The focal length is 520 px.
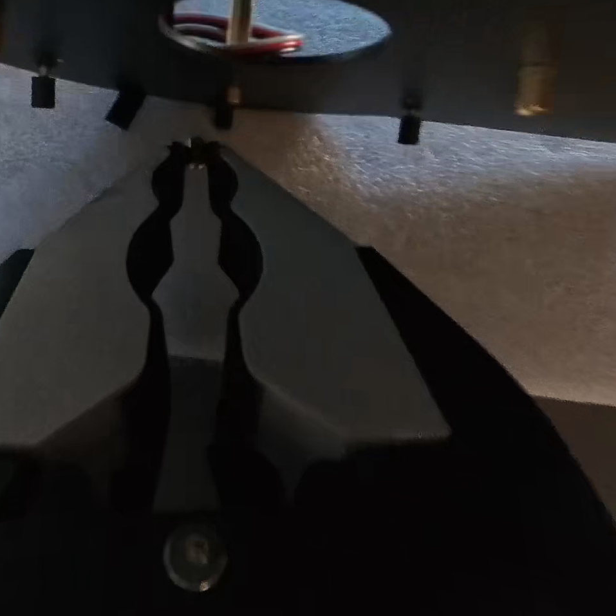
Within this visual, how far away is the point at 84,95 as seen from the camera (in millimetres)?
145

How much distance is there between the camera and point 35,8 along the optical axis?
7.2 centimetres

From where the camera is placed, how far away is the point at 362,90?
0.390ft

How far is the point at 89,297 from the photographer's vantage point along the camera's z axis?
8.1 centimetres

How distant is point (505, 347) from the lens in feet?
0.543

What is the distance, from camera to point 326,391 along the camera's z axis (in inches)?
2.99

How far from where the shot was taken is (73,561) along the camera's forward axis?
5.3cm

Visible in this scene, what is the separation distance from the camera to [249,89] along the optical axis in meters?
0.124

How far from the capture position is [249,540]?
2.25 inches
